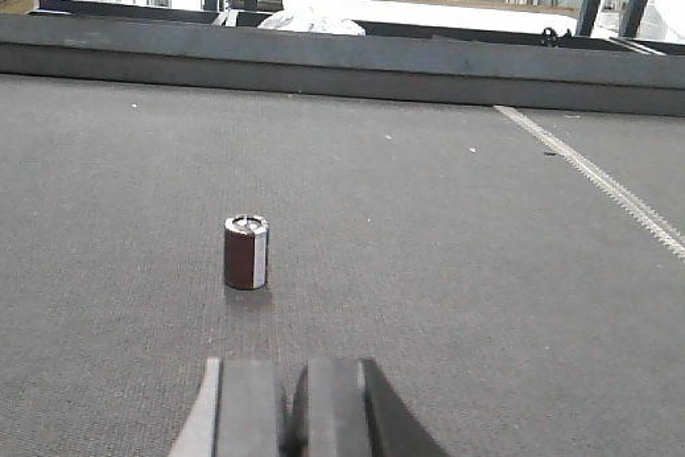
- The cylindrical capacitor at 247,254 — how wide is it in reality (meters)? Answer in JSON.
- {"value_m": 0.028}
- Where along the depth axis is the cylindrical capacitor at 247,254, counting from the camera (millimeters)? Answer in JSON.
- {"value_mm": 418}
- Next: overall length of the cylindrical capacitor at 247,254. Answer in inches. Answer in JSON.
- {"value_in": 1.9}
